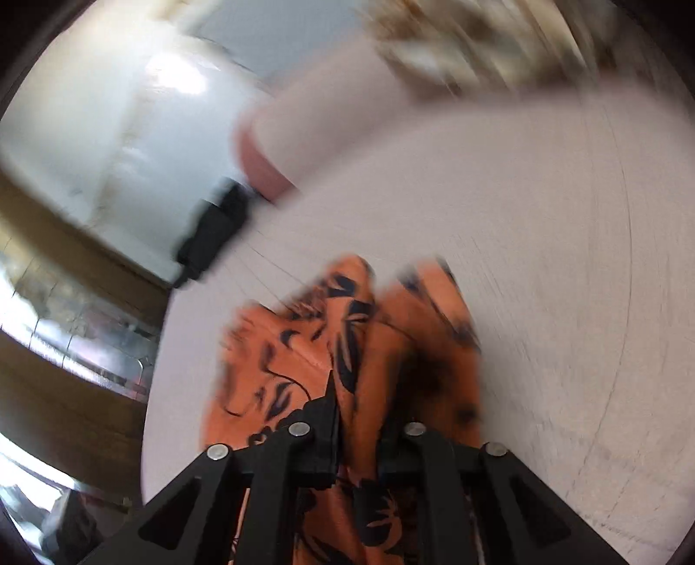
Q1. I want to know how far the point at (267, 237) is from the point at (346, 115). Report lengths in millimetres. Roughly is fine.
A1. I get 285 mm.

Q2. Let me know the depth of the point at (267, 237). Report lengths in millimetres. Roughly is fine.
A2. The point at (267, 237) sits about 478 mm away.

Q3. Quick one: depth of the point at (533, 380)? Report lengths in millimetres. Roughly is fine.
A3. That's 131 mm.

Q4. Find the depth of the point at (492, 404). Report lengths in millimetres. Roughly is fine.
A4. 142 mm.

Q5. I'd like to know the distance between the point at (494, 239) and the point at (533, 380). Report lengths in millimetres. Roughly is fine.
A5. Around 117 mm.

